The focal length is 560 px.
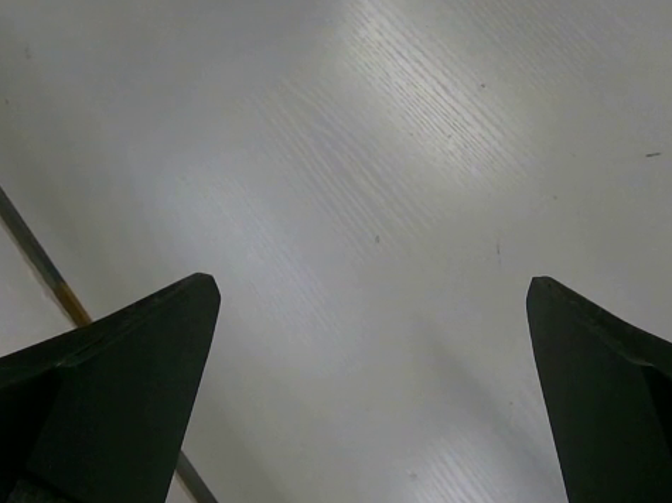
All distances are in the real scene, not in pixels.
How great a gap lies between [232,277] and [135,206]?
3.54 inches

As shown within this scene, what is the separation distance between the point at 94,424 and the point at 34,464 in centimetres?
1.5

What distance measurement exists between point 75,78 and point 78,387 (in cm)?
38.3

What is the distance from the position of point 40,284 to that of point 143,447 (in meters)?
0.36

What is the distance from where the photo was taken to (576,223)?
0.959ft

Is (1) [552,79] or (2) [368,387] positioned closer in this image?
(1) [552,79]

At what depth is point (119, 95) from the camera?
1.310 feet

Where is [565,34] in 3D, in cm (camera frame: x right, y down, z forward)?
(12.8, -12.1, 29.1)

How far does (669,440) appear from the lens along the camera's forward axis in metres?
0.07

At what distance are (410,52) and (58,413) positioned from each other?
0.29m

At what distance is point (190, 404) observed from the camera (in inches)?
5.50

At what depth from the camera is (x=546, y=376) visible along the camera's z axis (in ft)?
0.43

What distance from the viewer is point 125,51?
39.7cm

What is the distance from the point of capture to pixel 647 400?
0.254 feet

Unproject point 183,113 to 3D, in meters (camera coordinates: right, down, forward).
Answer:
(-0.103, -0.093, 0.381)

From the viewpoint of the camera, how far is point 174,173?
384 millimetres

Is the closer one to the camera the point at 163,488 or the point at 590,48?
the point at 163,488

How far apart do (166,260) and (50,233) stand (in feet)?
0.33

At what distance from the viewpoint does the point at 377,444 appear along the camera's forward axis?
337mm

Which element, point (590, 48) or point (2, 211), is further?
point (2, 211)

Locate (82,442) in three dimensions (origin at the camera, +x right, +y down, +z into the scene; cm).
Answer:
(-4.0, 3.0, 9.3)

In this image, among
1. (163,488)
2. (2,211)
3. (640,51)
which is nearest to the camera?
(163,488)

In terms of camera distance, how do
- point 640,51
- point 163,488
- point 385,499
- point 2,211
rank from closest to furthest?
point 163,488
point 640,51
point 385,499
point 2,211
